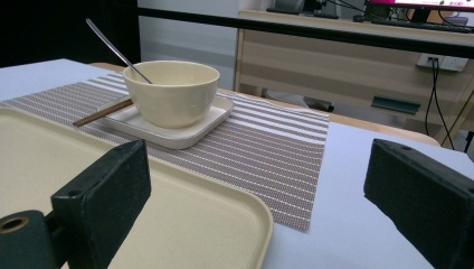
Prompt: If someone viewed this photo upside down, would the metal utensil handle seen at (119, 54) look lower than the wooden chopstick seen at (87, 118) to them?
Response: yes

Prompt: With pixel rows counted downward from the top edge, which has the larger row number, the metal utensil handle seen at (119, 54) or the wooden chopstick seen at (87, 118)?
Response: the wooden chopstick

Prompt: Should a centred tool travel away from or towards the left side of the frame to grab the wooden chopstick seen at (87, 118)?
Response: towards

